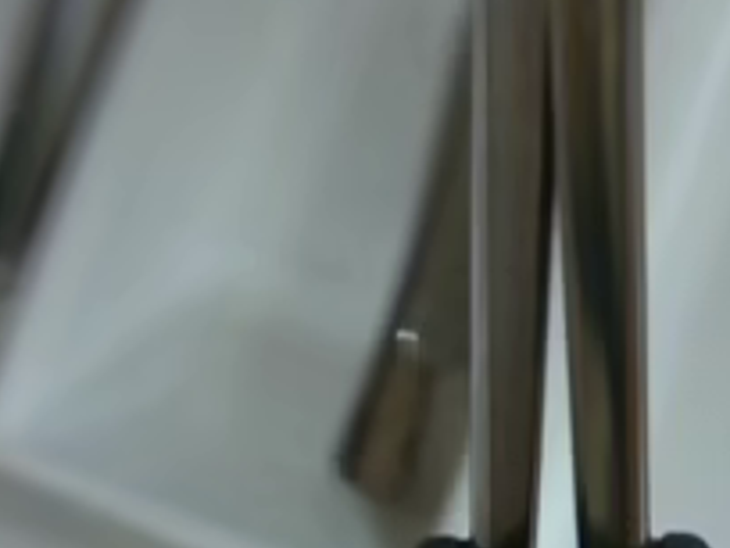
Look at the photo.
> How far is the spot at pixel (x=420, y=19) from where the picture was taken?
Around 0.28 m.
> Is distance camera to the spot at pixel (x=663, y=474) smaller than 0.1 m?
Nope
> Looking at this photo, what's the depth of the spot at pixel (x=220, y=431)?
The depth is 0.29 m.
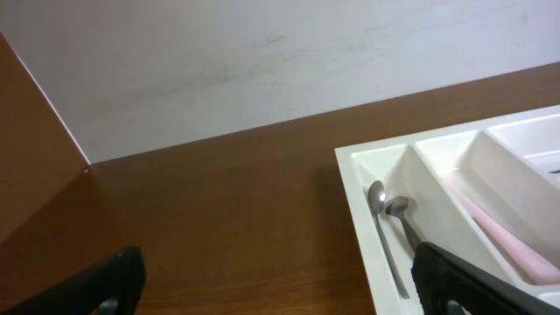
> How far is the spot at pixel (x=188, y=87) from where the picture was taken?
Around 0.60 m.
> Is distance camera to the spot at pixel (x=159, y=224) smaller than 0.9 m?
Yep
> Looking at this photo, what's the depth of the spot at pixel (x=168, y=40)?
The depth is 0.56 m.
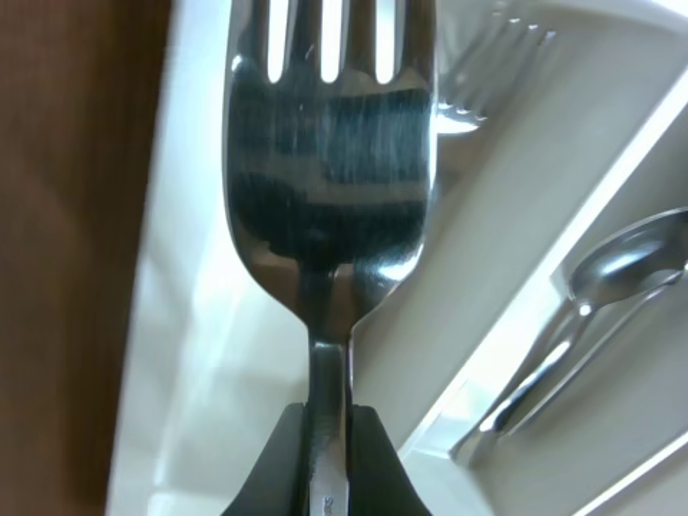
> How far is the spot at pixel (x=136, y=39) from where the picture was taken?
Around 0.15 m.
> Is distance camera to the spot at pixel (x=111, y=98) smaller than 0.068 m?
Nope
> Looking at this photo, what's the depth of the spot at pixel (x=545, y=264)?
The depth is 0.14 m.
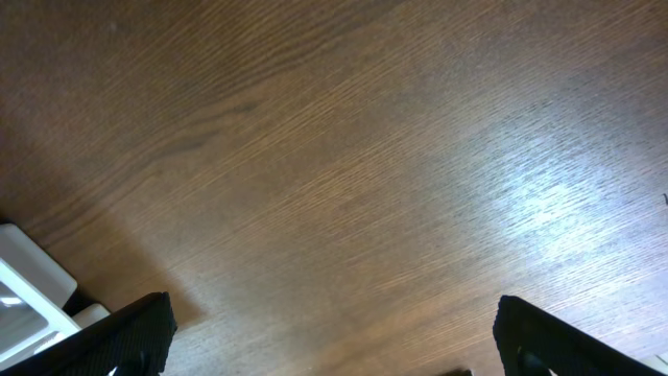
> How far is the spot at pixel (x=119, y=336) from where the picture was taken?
Around 0.07 m.
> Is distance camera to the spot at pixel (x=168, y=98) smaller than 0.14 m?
Nope
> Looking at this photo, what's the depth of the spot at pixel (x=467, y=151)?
The depth is 0.25 m.
